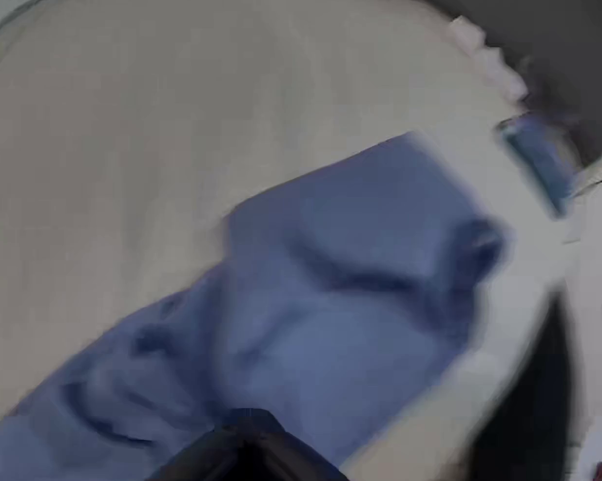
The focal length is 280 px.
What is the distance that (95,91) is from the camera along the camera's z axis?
0.692 ft

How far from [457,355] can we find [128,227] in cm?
25.7

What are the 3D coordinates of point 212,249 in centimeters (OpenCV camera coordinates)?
(-5.5, 0.5, 16.8)

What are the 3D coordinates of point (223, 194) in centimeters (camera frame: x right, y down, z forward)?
(-5.2, -3.2, 18.5)

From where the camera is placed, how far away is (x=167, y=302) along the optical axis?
14.9 centimetres

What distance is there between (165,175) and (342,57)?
0.808 ft

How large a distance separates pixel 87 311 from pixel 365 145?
0.246 meters

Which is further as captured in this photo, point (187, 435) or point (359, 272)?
point (359, 272)

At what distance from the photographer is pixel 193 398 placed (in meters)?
0.129

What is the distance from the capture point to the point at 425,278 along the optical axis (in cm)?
19.1

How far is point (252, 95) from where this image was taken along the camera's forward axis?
0.231 meters

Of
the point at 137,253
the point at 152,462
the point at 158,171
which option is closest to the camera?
the point at 152,462

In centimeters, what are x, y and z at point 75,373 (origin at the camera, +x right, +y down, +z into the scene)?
(-13.5, 7.6, 11.4)

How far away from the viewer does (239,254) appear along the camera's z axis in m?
0.169

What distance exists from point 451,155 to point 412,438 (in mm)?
259

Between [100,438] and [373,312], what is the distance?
0.196 meters

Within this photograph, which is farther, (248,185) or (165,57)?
(165,57)

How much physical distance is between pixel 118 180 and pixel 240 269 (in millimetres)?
118

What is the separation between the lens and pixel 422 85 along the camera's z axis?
0.303 metres

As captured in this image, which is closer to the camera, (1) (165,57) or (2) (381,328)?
(2) (381,328)

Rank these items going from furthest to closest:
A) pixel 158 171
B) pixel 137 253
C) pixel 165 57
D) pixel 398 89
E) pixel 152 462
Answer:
1. pixel 398 89
2. pixel 165 57
3. pixel 158 171
4. pixel 137 253
5. pixel 152 462

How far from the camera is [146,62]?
0.237 metres

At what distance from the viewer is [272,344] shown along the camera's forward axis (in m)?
0.150
